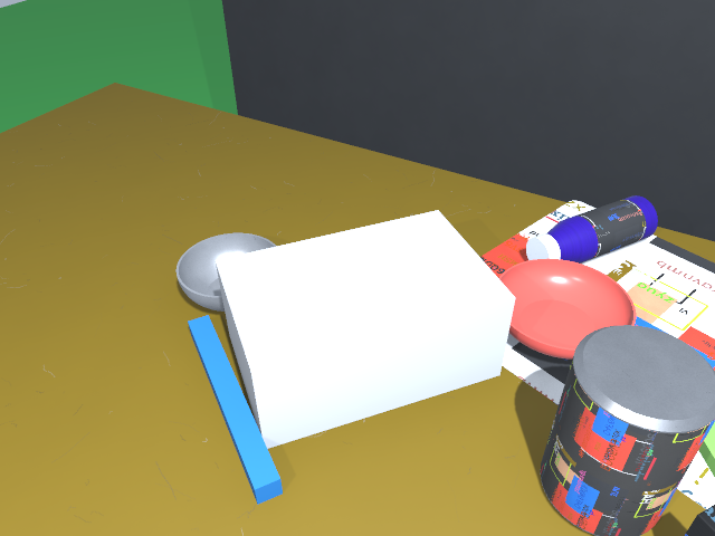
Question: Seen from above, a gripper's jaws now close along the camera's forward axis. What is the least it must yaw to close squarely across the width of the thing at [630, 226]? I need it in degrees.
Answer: 27°.

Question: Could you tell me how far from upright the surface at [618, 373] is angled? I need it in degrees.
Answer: 90°.

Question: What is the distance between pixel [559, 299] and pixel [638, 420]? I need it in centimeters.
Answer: 23.1 cm.

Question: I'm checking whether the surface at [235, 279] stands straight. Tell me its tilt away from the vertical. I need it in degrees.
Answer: 90°.

